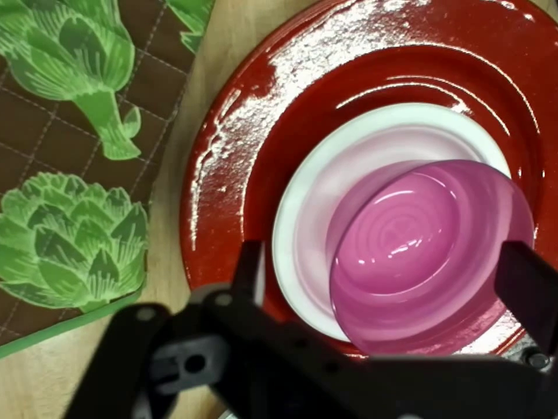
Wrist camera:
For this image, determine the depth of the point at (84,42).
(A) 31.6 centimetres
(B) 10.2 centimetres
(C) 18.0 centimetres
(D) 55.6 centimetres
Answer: (C)
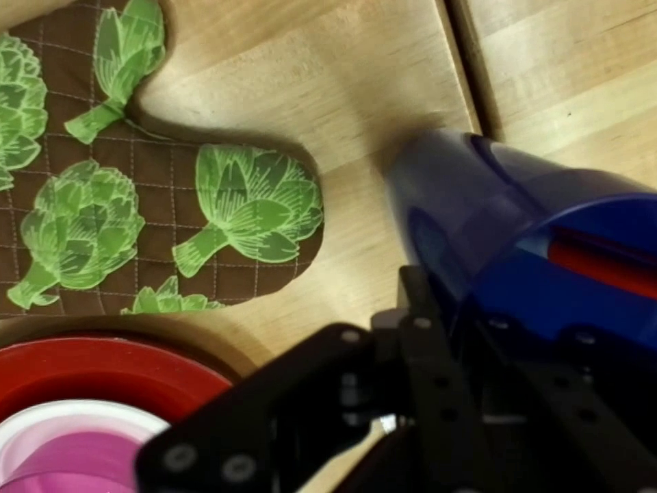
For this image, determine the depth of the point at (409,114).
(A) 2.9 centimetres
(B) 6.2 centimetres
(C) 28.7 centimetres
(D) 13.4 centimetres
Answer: (C)
